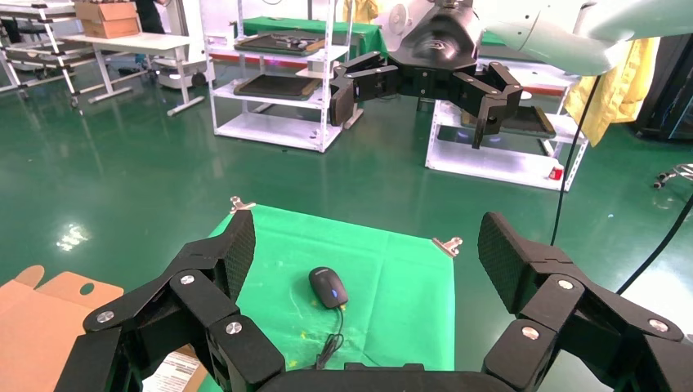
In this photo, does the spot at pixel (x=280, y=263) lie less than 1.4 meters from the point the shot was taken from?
Yes.

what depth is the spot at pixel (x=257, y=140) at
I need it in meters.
~2.934 meters.

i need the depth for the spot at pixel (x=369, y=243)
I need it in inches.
~34.4 inches.

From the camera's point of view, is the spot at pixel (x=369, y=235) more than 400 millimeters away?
Yes.

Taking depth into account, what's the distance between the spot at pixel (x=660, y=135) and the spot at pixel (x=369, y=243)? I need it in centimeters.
~365.2 centimeters.

